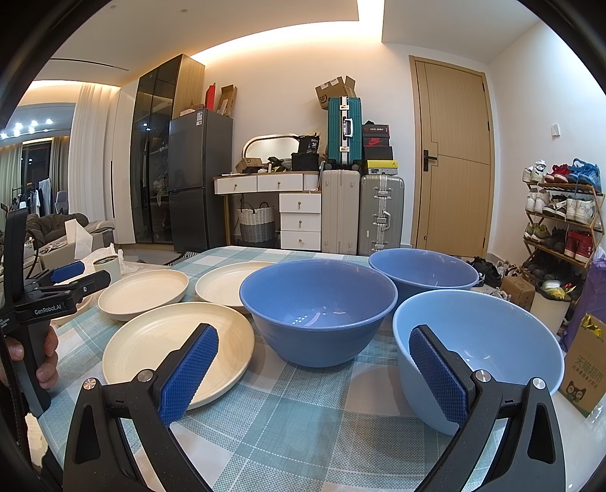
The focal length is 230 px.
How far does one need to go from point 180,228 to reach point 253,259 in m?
2.238

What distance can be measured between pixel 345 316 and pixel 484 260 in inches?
88.95

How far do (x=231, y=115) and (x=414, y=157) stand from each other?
7.993 ft

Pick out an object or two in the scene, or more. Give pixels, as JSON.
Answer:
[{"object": "green-printed cardboard box", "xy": [583, 371]}]

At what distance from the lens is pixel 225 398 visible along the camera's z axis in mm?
207

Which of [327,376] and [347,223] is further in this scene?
[347,223]

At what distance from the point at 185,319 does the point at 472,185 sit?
3.000m

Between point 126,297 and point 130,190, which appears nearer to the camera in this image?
point 126,297

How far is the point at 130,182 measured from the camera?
2449 millimetres

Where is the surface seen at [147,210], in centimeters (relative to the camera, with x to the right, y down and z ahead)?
(-232.4, -70.5, 258.3)

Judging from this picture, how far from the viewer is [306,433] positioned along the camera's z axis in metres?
0.173

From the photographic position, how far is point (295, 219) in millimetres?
2158

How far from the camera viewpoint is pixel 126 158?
2.272m

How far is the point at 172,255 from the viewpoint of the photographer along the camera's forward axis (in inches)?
92.87

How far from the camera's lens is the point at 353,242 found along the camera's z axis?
2110mm

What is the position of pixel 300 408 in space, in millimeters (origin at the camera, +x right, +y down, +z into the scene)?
(-13, 150, 202)

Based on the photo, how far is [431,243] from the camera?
101.10 inches

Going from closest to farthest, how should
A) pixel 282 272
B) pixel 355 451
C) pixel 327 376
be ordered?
pixel 355 451 → pixel 327 376 → pixel 282 272
